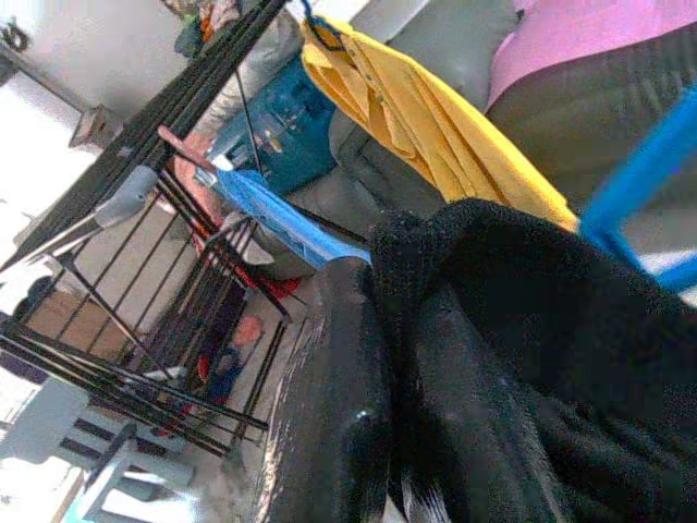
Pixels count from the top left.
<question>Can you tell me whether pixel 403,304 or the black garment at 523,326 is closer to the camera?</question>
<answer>pixel 403,304</answer>
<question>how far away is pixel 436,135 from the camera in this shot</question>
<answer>0.736m</answer>
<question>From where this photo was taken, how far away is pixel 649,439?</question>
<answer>0.097m</answer>
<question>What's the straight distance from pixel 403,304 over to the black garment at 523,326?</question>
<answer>0.049m</answer>
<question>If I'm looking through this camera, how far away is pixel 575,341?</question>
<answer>0.107m</answer>
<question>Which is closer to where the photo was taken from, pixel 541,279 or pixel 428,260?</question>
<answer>pixel 428,260</answer>
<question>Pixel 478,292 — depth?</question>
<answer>0.095m</answer>
